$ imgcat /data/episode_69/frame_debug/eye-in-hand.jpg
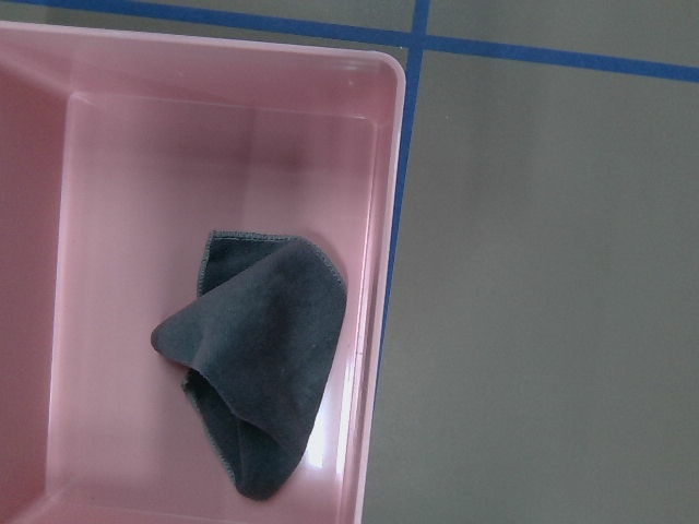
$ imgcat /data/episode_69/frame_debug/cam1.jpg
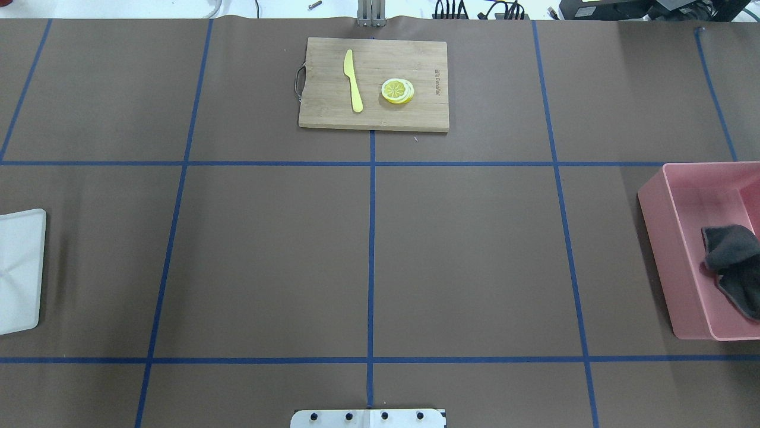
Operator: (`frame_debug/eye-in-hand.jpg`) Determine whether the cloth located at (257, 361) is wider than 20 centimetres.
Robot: no
